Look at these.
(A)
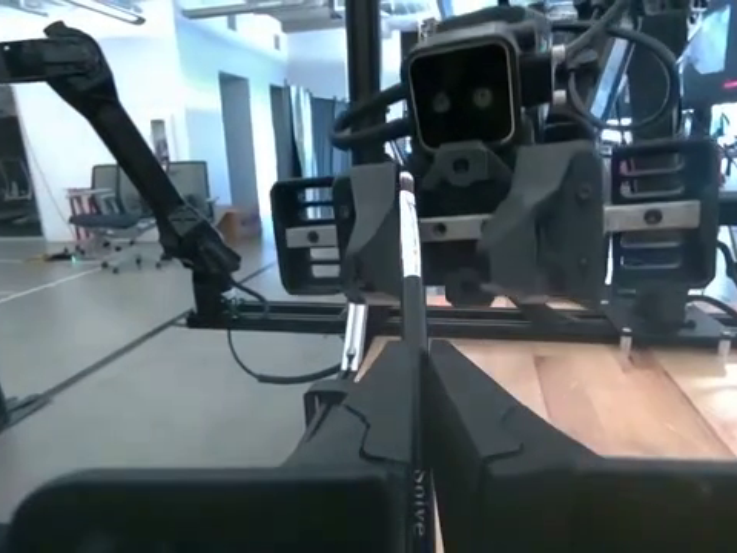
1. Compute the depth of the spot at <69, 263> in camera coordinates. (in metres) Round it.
4.9 metres
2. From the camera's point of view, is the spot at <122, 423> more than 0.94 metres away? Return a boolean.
true
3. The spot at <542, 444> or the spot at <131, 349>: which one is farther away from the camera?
the spot at <131, 349>
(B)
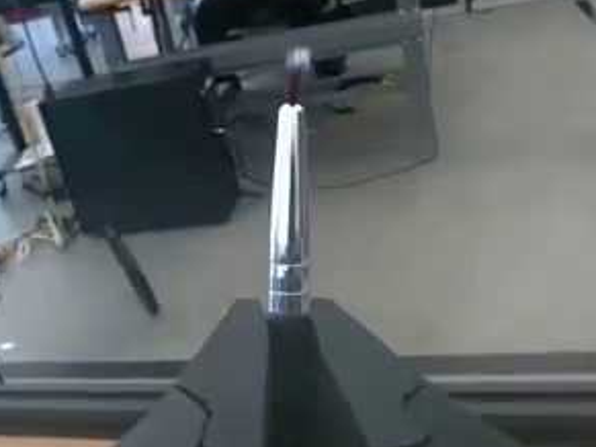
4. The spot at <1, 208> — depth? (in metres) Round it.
2.9 metres
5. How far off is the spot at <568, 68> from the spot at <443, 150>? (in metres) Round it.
1.0 metres
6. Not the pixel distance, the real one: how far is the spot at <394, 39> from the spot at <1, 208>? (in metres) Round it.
1.8 metres
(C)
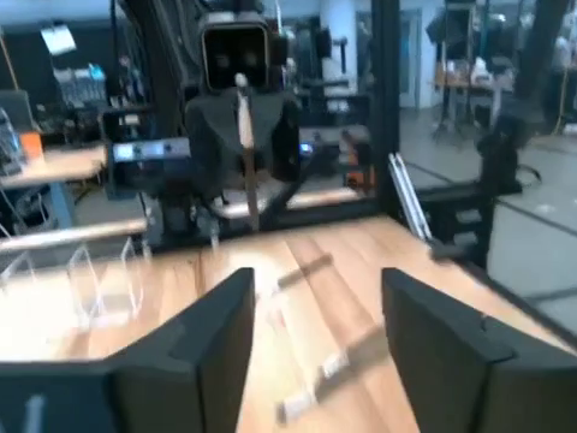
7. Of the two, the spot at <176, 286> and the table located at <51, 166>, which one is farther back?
the table located at <51, 166>
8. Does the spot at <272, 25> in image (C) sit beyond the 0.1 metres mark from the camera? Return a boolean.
true
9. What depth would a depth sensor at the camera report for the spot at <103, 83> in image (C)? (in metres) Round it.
4.1 metres
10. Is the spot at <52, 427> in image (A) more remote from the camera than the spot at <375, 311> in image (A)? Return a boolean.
true
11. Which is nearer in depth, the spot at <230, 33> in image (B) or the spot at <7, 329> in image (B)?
the spot at <7, 329> in image (B)
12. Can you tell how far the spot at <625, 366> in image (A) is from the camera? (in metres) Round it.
0.5 metres
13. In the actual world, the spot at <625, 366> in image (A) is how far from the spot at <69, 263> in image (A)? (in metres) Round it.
5.4 metres
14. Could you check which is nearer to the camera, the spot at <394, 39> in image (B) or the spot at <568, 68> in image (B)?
the spot at <394, 39> in image (B)
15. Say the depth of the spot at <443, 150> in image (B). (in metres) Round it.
2.6 metres
